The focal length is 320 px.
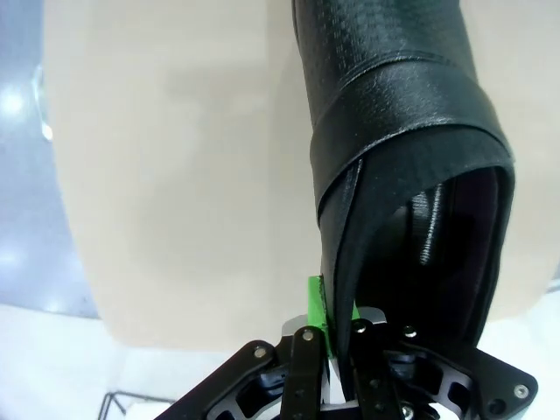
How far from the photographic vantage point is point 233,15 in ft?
0.602

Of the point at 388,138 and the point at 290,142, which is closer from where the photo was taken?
the point at 388,138

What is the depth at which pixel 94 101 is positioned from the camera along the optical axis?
0.203 metres

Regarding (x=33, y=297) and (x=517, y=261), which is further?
(x=33, y=297)

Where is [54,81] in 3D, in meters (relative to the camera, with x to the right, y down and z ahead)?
(-0.190, -0.118, 0.191)

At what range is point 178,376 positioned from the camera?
142.9 centimetres

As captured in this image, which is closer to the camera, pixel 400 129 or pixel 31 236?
pixel 400 129

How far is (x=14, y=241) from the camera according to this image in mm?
1183

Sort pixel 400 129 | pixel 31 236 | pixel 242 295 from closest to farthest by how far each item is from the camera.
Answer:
pixel 400 129 → pixel 242 295 → pixel 31 236

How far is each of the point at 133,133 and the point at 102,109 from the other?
0.109ft

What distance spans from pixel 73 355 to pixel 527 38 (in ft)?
6.619

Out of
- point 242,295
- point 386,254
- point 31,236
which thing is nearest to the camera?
point 386,254

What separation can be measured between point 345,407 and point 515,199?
293 millimetres

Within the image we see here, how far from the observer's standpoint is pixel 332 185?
0.095m

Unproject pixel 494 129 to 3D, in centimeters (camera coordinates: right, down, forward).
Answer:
(6.8, -3.1, 8.4)

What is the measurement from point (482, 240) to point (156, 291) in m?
0.278

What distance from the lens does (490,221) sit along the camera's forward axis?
4.15 inches

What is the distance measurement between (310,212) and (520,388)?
206 mm

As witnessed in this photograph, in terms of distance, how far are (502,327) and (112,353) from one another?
1.981m

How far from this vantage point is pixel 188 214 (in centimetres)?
25.2

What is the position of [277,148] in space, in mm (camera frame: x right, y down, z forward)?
(-6, -58, 231)

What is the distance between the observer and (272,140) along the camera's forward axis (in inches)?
8.98

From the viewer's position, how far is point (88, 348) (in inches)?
54.24
